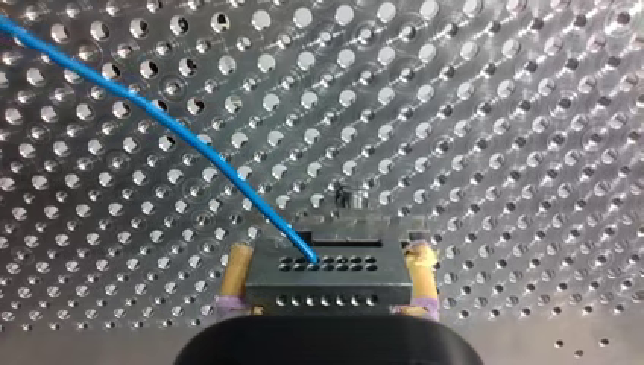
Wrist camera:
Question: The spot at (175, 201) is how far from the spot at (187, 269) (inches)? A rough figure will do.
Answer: 2 in

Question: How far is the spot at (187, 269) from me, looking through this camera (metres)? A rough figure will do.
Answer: 0.29 m

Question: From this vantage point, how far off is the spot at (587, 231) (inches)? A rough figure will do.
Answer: 11 in

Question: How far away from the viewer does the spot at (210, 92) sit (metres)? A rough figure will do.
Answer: 0.24 m

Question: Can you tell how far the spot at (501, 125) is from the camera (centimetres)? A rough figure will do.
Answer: 25 cm

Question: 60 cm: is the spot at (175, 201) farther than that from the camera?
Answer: no

